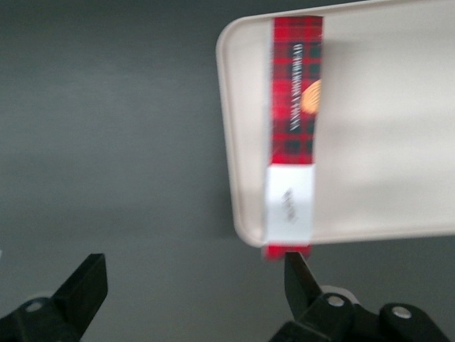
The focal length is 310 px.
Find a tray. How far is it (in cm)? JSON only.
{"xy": [403, 121], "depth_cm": 34.3}
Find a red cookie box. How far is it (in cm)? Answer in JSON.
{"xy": [294, 97], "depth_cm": 24.5}
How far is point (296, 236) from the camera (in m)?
0.277
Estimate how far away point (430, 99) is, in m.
0.336
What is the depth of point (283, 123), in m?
0.249
